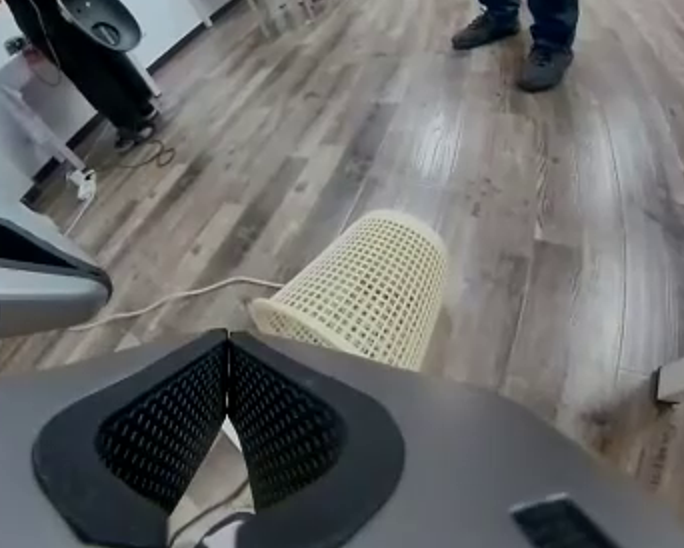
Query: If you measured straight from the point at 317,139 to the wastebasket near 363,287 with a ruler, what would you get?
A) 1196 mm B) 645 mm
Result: B
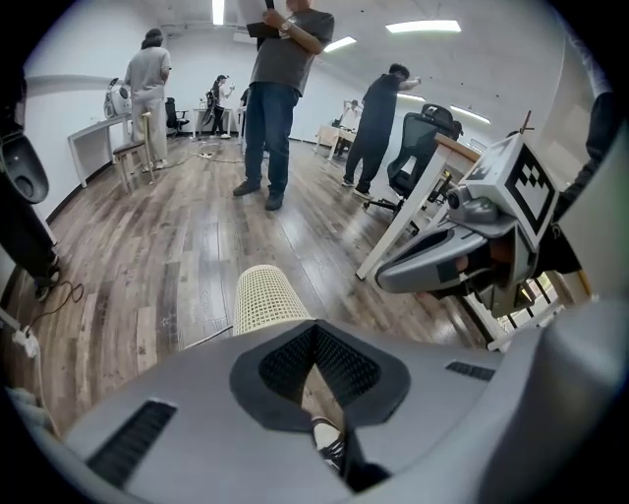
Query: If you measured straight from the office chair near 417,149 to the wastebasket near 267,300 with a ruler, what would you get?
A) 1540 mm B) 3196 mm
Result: A
